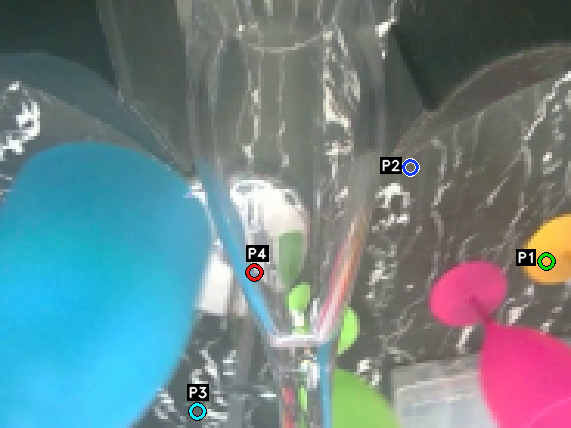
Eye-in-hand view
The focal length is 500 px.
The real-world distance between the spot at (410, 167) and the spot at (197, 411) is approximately 325 mm.
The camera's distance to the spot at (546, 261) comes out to 469 mm.
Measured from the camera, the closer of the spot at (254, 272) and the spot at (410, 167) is the spot at (254, 272).
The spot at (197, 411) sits 507 mm from the camera.
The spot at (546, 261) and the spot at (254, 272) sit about 438 mm from each other.
